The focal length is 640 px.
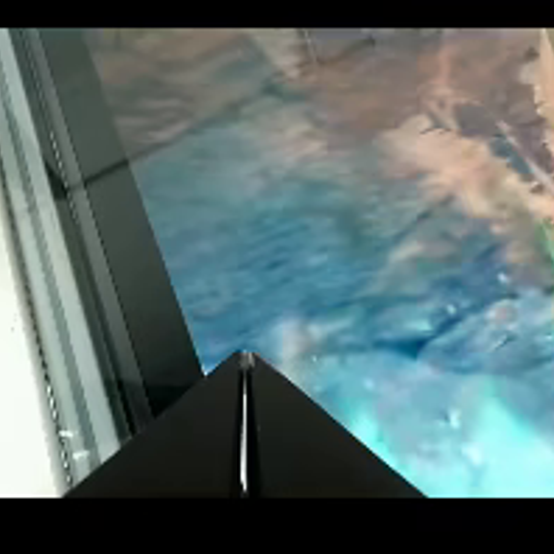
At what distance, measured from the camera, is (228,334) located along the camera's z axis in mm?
423

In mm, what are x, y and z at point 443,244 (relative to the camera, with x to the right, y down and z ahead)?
(107, -21, 419)

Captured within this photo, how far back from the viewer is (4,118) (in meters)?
0.593

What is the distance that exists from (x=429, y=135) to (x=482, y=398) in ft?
0.653

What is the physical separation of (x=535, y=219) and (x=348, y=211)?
119 mm

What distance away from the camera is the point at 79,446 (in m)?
0.411

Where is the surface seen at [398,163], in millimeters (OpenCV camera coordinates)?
(86, -80, 461)

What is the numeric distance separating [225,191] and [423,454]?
0.242 m

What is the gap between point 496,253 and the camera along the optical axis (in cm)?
40.7

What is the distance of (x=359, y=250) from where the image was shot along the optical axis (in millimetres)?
431

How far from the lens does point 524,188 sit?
42.8 centimetres

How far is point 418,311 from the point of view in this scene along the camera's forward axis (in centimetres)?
39.8

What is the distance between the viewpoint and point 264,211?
0.468 metres

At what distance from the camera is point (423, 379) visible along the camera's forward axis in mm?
375

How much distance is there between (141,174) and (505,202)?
276mm

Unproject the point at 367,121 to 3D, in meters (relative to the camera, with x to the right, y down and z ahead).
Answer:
(0.068, -0.116, 0.487)

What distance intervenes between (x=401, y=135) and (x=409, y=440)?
22.5 cm

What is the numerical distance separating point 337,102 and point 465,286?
0.622 feet
